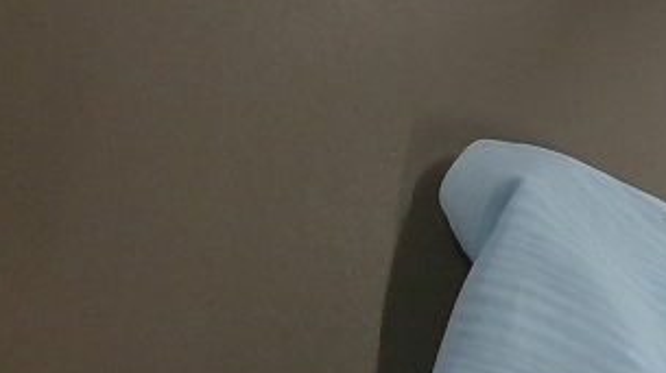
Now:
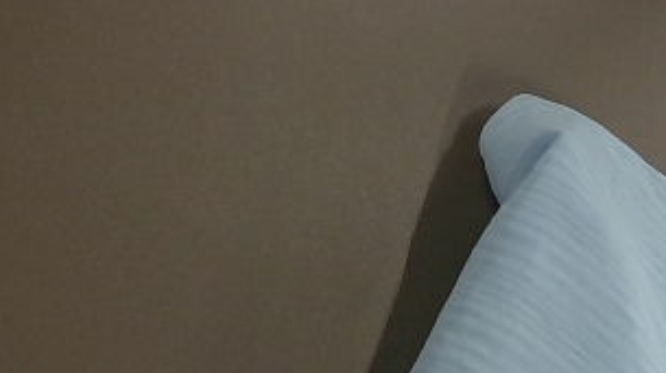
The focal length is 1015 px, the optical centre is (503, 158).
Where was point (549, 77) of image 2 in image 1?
[506, 115]
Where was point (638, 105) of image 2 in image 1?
[610, 125]
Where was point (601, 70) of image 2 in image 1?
[563, 96]
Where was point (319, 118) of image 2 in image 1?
[256, 212]
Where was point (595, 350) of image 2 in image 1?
out of view
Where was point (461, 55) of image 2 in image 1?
[405, 111]
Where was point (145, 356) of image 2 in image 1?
out of view
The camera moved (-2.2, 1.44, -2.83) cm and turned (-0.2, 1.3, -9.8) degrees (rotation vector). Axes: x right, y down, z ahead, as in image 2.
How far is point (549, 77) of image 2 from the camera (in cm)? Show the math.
Match in image 1: (506, 115)
Lens distortion: small
Without the rotation = (506, 115) rotated by (0.2, -1.3, 9.8) degrees = (491, 111)
Shift in x = 491 - 549 = -58 px
Pixels from centre = 491 - 503 = -12 px
Depth = (focal length * move right - pixels from centre * move ahead) / shift = (1015 * (-2.2) - (-12) * (-2.83)) / (-58) = (-2233 - 33.96) / (-58) = -2266.96 / (-58) = 39.1 cm
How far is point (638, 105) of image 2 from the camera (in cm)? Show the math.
Match in image 1: (610, 125)
Lens distortion: small
Without the rotation = (610, 125) rotated by (0.2, -1.3, 9.8) degrees = (591, 138)
Shift in x = 591 - 638 = -47 px
Pixels from centre = 591 - 503 = 88 px
Depth = (focal length * move right - pixels from centre * move ahead) / shift = (1015 * (-2.2) - 88 * (-2.83)) / (-47) = (-2233 - (-249.04)) / (-47) = -1983.96 / (-47) = 42.2 cm
